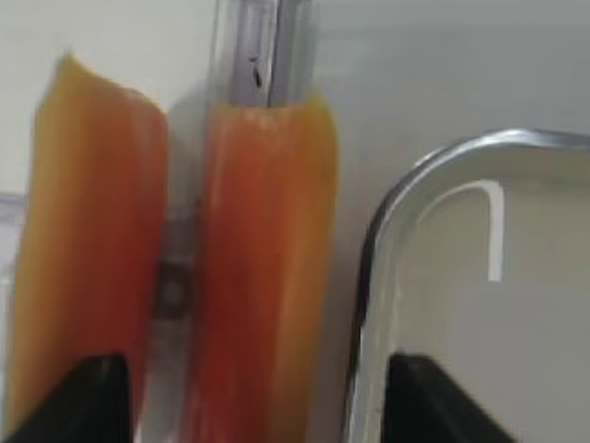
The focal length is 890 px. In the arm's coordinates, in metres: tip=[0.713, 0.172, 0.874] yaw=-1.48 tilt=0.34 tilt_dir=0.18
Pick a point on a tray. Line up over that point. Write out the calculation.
Tray: at (357, 391)
Where the gripper would land: (257, 391)
Gap right in the image ≈ 0.021 m
Gap up in the image ≈ -0.020 m
Image right, in the arm's axes = (cos(yaw), sin(yaw)) = (cos(-1.48), sin(-1.48)) = (0.091, -0.996)
Image up, in the arm's axes = (-sin(yaw), cos(yaw)) = (0.996, 0.091)
Move = gap right * image right + gap up * image up = 0.021 * (0.091, -0.996) + (-0.020) * (0.996, 0.091) = (-0.018, -0.023) m
New position = tip + move = (0.713, 0.172) + (-0.018, -0.023) = (0.695, 0.149) m
Length of the move = sqrt((-0.018)^2 + (-0.023)^2) = 0.029 m
Lined up before the move (within 0.02 m)? 0.029 >= 0.02, so no
